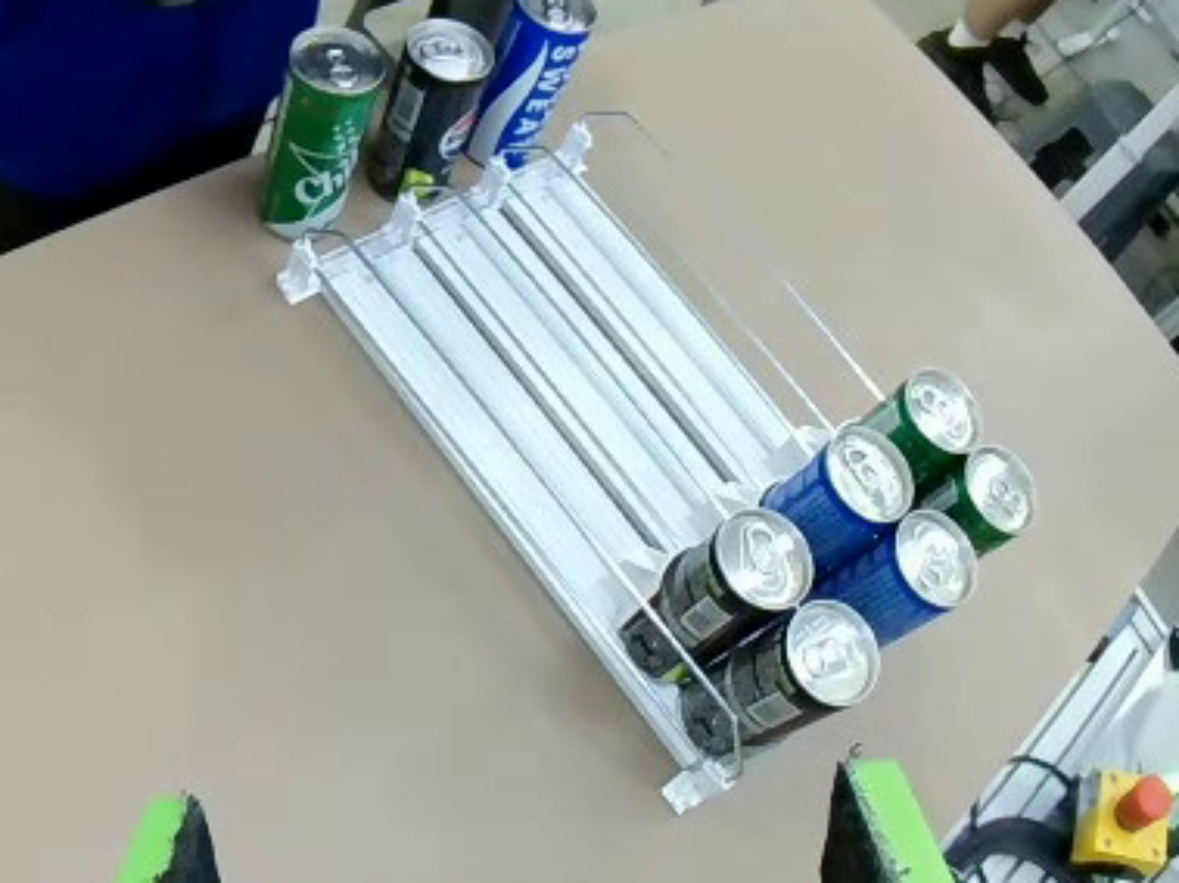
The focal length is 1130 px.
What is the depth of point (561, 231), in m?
0.721
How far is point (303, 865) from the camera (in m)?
0.520
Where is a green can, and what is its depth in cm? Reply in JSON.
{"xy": [337, 66], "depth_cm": 56.3}
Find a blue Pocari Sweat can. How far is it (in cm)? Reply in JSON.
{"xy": [919, 573], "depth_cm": 51.1}
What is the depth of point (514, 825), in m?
0.556
